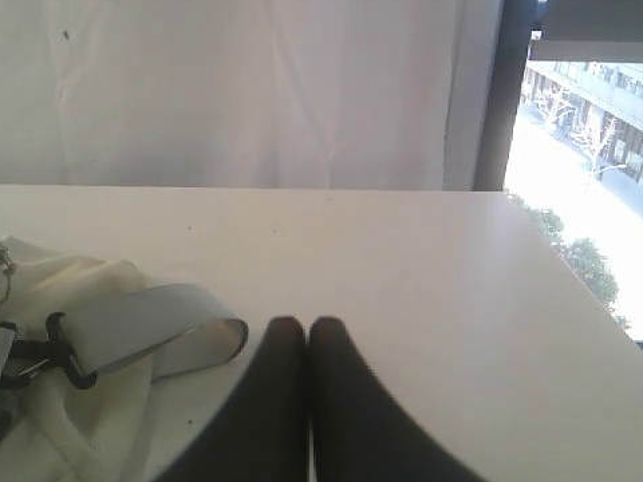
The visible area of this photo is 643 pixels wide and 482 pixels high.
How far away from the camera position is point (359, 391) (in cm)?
9.1

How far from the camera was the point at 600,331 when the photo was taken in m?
0.545

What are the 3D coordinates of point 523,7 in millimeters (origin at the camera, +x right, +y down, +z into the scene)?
(263, -306, 867)

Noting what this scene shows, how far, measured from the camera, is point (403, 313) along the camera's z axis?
0.547 metres

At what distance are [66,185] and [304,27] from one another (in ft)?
1.082

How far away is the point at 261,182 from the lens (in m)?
0.818

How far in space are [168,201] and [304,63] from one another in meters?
0.223

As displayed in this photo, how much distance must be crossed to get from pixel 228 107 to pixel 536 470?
1.719ft

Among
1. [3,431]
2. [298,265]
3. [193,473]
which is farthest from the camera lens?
[298,265]

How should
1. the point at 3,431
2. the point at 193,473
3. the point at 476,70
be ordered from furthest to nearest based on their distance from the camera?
1. the point at 476,70
2. the point at 3,431
3. the point at 193,473

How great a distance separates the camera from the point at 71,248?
61.0 cm

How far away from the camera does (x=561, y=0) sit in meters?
0.928

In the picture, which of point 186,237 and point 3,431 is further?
point 186,237

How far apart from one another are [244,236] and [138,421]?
29.7 centimetres

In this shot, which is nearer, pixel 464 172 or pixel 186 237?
pixel 186 237

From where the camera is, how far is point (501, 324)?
0.542 m

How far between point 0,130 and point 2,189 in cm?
7.0

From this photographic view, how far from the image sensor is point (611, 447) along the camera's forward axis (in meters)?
0.421

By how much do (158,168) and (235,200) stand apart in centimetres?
11.4

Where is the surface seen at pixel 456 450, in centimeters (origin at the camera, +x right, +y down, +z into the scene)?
(8.0, 12.5, 40.8)

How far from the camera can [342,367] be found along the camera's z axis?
97mm

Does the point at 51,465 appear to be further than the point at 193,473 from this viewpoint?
Yes

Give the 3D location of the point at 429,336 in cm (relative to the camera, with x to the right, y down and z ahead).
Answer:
(8.3, 7.3, 51.8)
